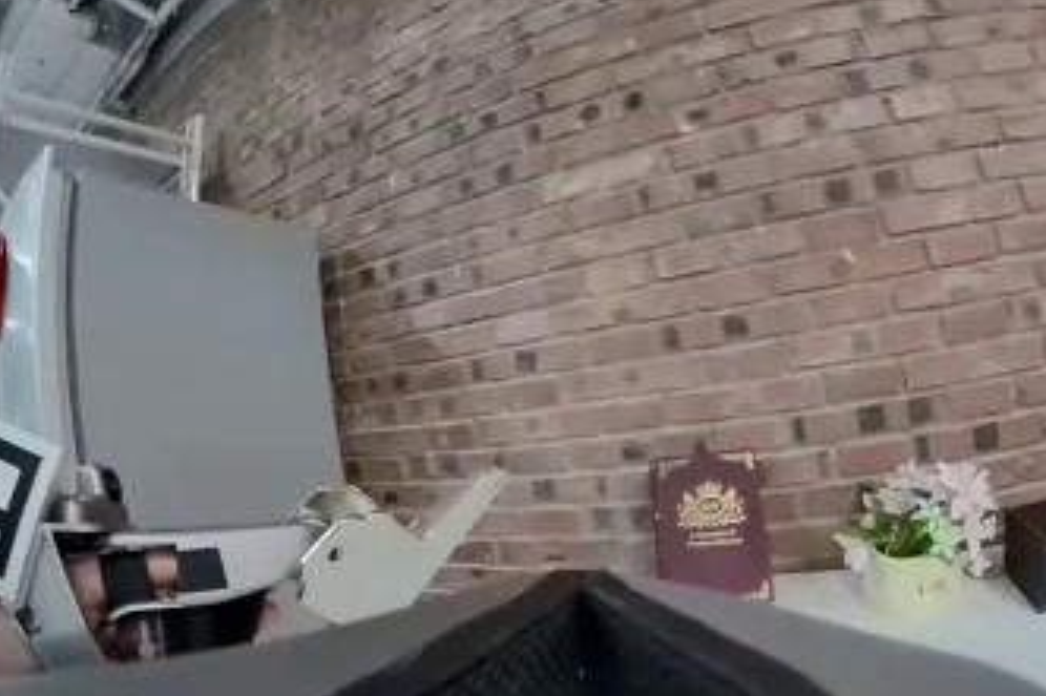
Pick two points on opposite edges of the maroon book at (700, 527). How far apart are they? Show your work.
Real span: about 15.4 cm
Edge pixels: (657, 531), (764, 523)
Span in pixels = sqrt((764 - 657)^2 + (531 - 523)^2) = 107 px
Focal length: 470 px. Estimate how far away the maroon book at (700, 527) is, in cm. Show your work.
Distance from the camera = focal length * real span / span in pixels = 470 * 15.4 / 107 = 67.6 cm
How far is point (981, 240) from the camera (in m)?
0.591
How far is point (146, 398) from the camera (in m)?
0.559
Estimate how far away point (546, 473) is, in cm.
82.4
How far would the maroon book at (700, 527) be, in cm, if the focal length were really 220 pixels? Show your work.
Distance from the camera = focal length * real span / span in pixels = 220 * 15.4 / 107 = 31.7 cm
